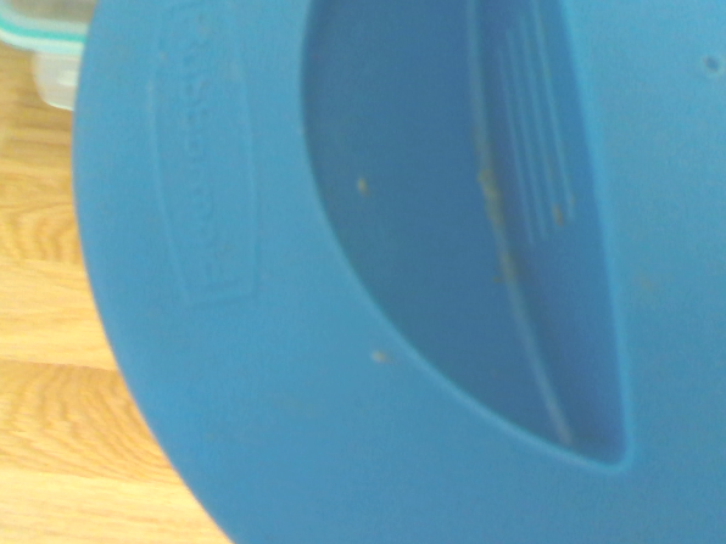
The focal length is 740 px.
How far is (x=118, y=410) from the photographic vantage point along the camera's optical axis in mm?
358

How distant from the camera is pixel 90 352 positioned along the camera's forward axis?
0.363 metres

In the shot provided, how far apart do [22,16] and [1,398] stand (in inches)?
6.95

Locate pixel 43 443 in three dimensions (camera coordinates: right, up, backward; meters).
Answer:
(-0.151, -0.081, -0.350)

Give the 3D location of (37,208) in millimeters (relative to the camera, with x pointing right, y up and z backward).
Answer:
(-166, 32, -378)

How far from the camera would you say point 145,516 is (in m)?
0.347

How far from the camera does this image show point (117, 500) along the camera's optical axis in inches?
13.68

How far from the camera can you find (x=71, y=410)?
1.165 feet

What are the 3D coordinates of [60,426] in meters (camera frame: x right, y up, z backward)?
(-0.144, -0.074, -0.353)

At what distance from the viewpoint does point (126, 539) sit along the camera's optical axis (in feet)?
1.128

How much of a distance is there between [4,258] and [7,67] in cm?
10.6

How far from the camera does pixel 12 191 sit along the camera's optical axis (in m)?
0.379

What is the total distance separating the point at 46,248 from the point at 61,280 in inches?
0.72

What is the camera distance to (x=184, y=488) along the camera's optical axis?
353 millimetres

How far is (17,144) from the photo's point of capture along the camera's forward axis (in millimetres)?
386

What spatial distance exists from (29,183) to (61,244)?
0.037m
